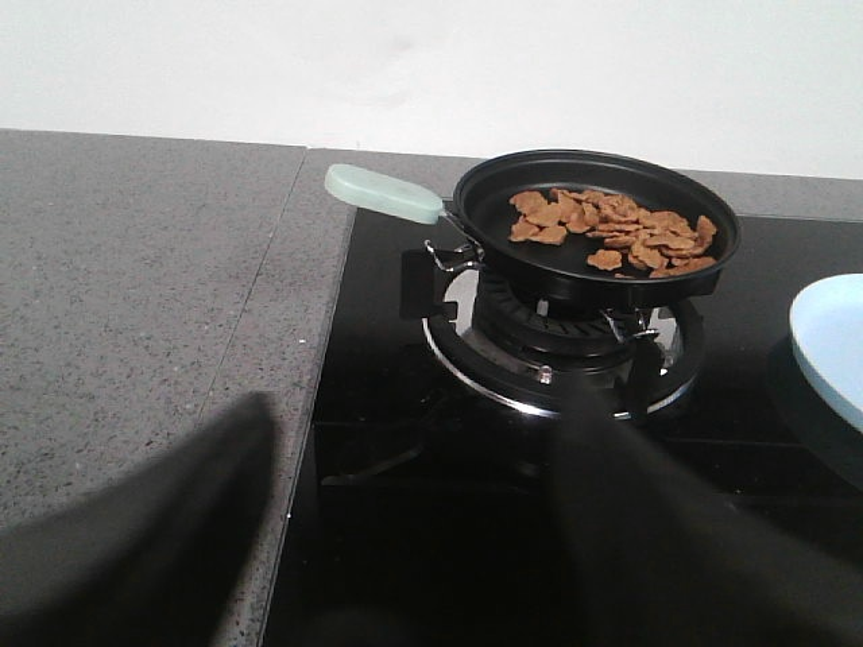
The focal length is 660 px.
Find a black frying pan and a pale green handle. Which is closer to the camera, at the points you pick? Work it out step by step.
Black frying pan: at (593, 236), depth ≈ 39.8 cm
Pale green handle: at (384, 196), depth ≈ 33.5 cm
Depths: 33.5 < 39.8
Closer to the camera: pale green handle
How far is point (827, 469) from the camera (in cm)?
35.0
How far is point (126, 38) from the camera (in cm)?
59.4
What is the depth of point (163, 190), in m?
0.560
